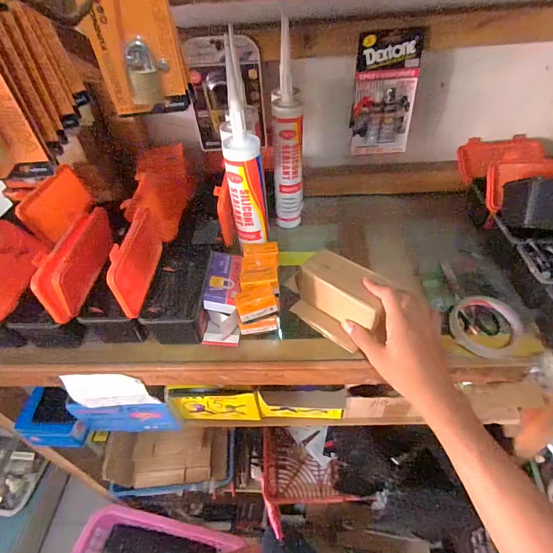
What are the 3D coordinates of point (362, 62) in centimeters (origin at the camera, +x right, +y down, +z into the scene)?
(13.1, -32.6, 53.9)

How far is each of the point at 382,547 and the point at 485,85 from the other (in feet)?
4.365

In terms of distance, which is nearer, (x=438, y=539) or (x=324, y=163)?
(x=324, y=163)

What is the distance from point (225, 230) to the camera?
0.526 metres

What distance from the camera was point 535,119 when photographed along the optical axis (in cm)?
65.3

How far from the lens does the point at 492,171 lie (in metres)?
0.560

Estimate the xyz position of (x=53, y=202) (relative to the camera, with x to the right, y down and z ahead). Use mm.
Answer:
(-351, -117, 558)

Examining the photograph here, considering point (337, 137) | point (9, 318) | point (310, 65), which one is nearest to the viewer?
point (9, 318)

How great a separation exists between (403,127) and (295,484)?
2.444 ft

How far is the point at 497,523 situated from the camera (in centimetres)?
34.3

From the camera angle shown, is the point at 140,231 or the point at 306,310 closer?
the point at 140,231

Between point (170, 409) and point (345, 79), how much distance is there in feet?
2.146

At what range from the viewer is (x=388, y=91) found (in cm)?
55.6

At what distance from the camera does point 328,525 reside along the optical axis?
117.5 cm

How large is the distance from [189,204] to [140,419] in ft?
1.309

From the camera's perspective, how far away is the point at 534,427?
620mm

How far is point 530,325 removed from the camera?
47.6 centimetres

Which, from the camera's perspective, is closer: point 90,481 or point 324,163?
point 324,163

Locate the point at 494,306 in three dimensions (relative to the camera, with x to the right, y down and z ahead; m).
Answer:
(0.300, 0.042, 0.487)

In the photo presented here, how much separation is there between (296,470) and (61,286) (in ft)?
2.088

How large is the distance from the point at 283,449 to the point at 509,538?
545 mm

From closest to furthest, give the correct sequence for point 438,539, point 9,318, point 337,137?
point 9,318
point 337,137
point 438,539

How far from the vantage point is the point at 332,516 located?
118.9 cm
